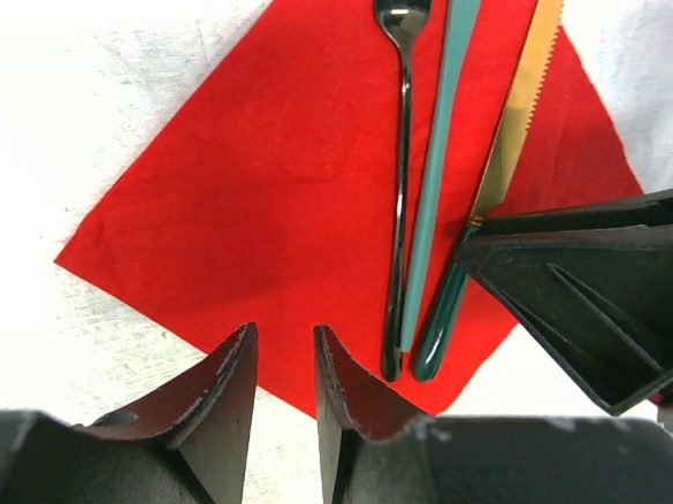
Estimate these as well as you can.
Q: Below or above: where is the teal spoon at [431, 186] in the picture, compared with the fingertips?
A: Above.
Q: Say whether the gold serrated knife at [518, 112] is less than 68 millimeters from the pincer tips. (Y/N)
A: N.
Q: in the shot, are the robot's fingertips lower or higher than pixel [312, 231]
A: Lower.
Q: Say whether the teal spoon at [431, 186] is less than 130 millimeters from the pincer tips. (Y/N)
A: Y.
